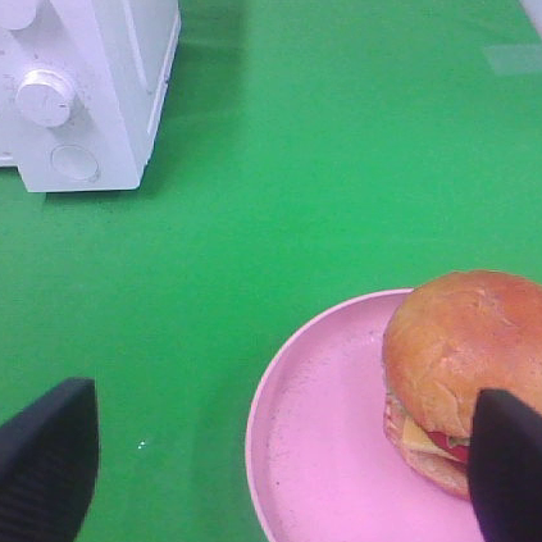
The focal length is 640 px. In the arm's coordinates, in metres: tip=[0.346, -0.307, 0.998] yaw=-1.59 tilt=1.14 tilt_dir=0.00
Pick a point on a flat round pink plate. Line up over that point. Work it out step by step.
Flat round pink plate: pixel (329, 491)
Spot straight below the gripper: below the picture
Error right in the picture ≈ 0.017 m
Error up in the picture ≈ 0.096 m
Picture right, in the arm's axes = (cos(yaw), sin(yaw)) = (cos(-1.59), sin(-1.59)) = (-0.019, -1.000)
Picture up, in the arm's axes = (-sin(yaw), cos(yaw)) = (1.000, -0.019)
Move = error right × picture right + error up × picture up = 0.017 × (-0.019, -1.000) + 0.096 × (1.000, -0.019) = (0.096, -0.019) m
Goal = tip + move = (0.346, -0.307) + (0.096, -0.019) = (0.442, -0.326) m
Length of the move = √(0.096² + (-0.019)²) = 0.098 m
Lined up to begin with (within 0.02 m)? 0.098 ≥ 0.02, so no
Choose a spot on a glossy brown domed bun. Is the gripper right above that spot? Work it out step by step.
Glossy brown domed bun: pixel (483, 349)
Spot straight below the gripper: below the picture
Error right in the picture ≈ 0.090 m
Error up in the picture ≈ 0.121 m
Picture right, in the arm's axes = (cos(yaw), sin(yaw)) = (cos(-1.59), sin(-1.59)) = (-0.019, -1.000)
Picture up, in the arm's axes = (-sin(yaw), cos(yaw)) = (1.000, -0.019)
Move = error right × picture right + error up × picture up = 0.090 × (-0.019, -1.000) + 0.121 × (1.000, -0.019) = (0.119, -0.092) m
Goal = tip + move = (0.346, -0.307) + (0.119, -0.092) = (0.465, -0.399) m
Length of the move = √(0.119² + (-0.092)²) = 0.150 m
Lined up (within 0.02 m)? 0.150 ≥ 0.02, so no
